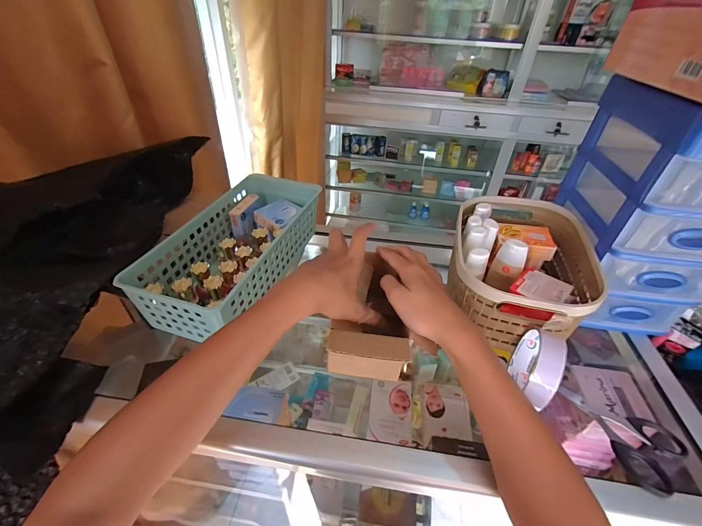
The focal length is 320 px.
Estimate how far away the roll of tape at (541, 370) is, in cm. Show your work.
Endpoints: (563, 339), (532, 405)
True size ≈ 7.6 cm
Size in pixels = √((563 - 532)² + (405 - 339)²) = 73 px
Depth = focal length × true size / size in pixels = 320 × 7.6 / 73 = 33.3 cm
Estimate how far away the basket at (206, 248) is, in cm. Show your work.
Endpoints: (144, 319), (319, 187)
True size ≈ 31.4 cm
Size in pixels = √((319 - 144)² + (319 - 187)²) = 219 px
Depth = focal length × true size / size in pixels = 320 × 31.4 / 219 = 45.9 cm
